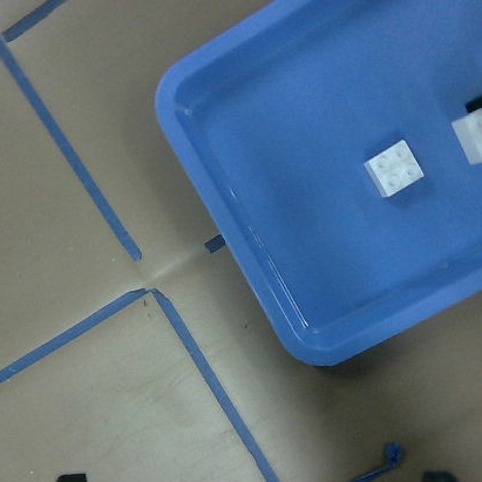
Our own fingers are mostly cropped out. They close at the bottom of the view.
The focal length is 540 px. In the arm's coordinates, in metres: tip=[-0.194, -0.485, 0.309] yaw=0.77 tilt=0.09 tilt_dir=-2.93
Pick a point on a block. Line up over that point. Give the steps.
Block: pixel (393, 169)
Spot straight below the gripper: (256, 327)
Error right in the image: about 0.113 m
Error up in the image: about 0.133 m
Image right, in the arm's axes = (cos(yaw), sin(yaw)) = (cos(0.77), sin(0.77)) = (0.718, 0.696)
Image up, in the arm's axes = (-sin(yaw), cos(yaw)) = (-0.696, 0.718)
Move = error right * image right + error up * image up = 0.113 * (0.718, 0.696) + 0.133 * (-0.696, 0.718) = (-0.011, 0.174) m
New position = tip + move = (-0.194, -0.485) + (-0.011, 0.174) = (-0.205, -0.311) m
Length of the move = sqrt((-0.011)^2 + 0.174^2) = 0.174 m
Lined up before the move (within 0.02 m)? 0.174 >= 0.02, so no
